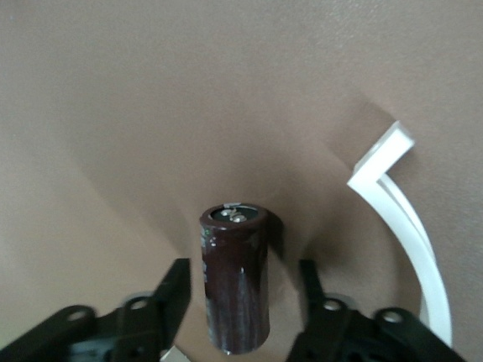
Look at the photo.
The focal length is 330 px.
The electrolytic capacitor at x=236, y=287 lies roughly 0.037 metres from the fingertips.
